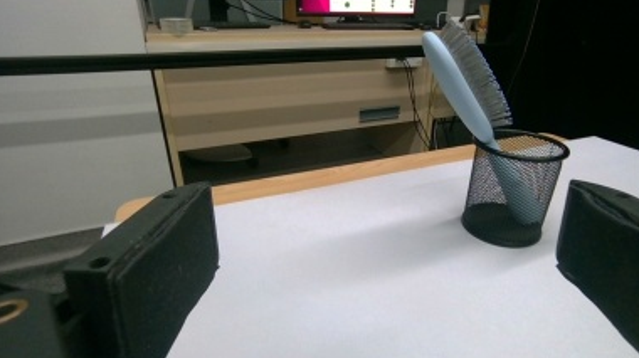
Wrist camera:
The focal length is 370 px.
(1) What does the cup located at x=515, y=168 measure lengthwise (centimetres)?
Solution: 12.4 cm
